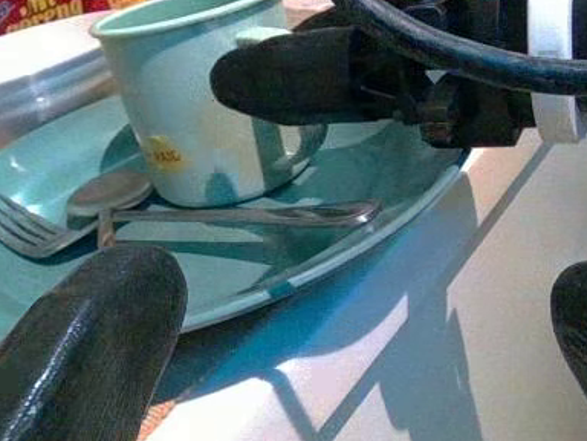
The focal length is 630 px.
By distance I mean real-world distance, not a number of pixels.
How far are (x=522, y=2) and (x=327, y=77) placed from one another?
5.5 centimetres

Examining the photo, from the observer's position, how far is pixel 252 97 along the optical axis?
202mm

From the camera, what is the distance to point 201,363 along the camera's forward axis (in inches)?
7.52

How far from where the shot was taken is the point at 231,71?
20.5 centimetres

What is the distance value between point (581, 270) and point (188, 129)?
175 mm

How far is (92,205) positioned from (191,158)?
2.17 inches

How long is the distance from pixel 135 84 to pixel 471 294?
20.2 centimetres

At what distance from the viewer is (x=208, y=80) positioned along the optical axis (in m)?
0.233

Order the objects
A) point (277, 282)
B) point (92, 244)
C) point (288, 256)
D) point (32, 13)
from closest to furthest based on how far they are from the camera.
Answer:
point (277, 282)
point (288, 256)
point (92, 244)
point (32, 13)

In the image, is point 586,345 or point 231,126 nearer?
point 586,345

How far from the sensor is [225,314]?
15.4 cm

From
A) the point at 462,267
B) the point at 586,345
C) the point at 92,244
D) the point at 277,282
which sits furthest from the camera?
the point at 462,267

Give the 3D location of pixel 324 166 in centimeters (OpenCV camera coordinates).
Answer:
(1.4, -2.3, 27.2)

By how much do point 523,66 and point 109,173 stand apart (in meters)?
0.242

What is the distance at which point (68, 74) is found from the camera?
0.328 metres

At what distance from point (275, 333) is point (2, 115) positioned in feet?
0.695

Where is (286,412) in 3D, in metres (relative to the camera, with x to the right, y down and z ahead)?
(-0.002, 0.058, 0.188)

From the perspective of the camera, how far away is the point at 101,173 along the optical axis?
1.018 ft

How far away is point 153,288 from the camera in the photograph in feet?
0.297

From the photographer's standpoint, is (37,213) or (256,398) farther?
(37,213)

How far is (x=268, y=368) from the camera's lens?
0.610 ft

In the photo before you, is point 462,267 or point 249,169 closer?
point 249,169

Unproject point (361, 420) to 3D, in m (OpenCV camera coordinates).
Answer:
(0.029, 0.084, 0.261)
